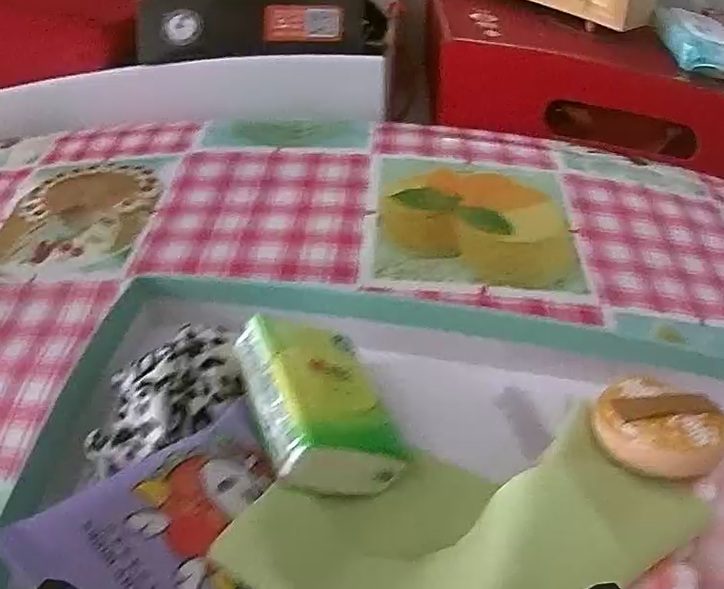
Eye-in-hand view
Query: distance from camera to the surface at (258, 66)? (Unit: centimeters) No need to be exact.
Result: 43
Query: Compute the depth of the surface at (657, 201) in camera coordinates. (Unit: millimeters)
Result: 355
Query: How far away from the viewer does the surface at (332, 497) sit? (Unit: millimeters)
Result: 191
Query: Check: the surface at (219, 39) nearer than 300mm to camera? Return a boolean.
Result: false
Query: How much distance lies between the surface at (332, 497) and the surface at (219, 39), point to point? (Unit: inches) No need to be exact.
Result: 15
